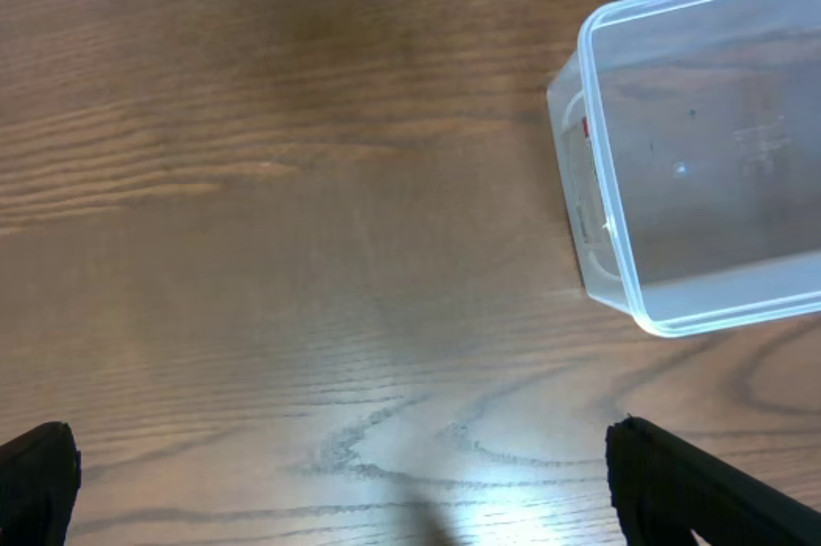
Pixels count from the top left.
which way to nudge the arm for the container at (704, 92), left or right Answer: right
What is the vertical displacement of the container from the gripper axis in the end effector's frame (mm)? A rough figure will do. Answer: up: 25 mm
